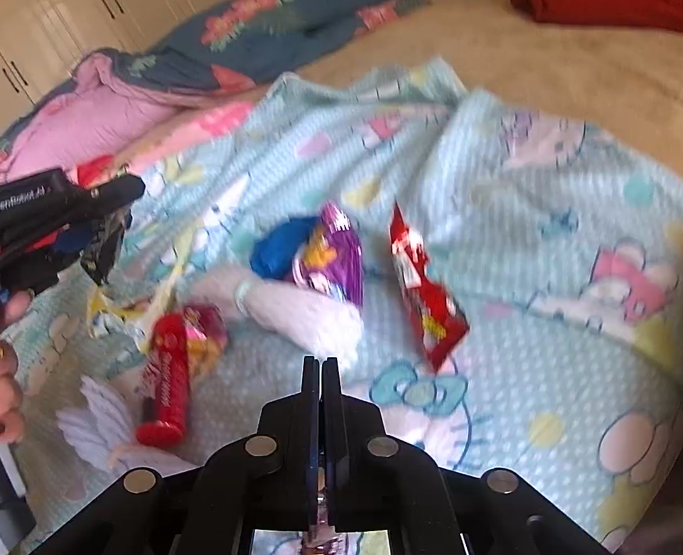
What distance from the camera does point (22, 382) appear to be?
31.3cm

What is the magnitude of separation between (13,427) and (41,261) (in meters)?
0.110

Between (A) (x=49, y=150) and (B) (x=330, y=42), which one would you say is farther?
(A) (x=49, y=150)

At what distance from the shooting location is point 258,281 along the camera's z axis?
0.724 feet

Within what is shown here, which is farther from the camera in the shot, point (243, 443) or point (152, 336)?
point (152, 336)

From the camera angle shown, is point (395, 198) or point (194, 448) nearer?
point (194, 448)

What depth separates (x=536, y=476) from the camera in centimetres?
13.2

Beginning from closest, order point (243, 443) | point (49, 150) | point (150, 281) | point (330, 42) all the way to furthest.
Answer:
point (243, 443), point (150, 281), point (330, 42), point (49, 150)

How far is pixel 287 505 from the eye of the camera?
6.7 centimetres

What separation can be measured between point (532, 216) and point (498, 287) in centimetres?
5.7

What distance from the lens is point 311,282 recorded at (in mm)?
223

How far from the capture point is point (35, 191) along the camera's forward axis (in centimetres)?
12.6

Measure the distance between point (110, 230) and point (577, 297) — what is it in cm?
25.9

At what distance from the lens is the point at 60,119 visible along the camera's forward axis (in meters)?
0.864

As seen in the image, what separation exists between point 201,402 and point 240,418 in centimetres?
3.5

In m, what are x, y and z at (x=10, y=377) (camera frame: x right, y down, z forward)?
(-0.155, 0.048, 0.128)

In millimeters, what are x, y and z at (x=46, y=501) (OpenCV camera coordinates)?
(-228, 178, 196)

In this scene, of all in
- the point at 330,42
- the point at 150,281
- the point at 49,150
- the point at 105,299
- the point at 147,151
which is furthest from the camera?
the point at 49,150

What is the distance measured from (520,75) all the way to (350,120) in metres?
0.222

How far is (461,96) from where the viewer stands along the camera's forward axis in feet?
1.134

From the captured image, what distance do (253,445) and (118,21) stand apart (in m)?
2.868

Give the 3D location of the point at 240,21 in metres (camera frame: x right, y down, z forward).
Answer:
(-0.234, -0.614, 0.750)

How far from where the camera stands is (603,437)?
0.434ft
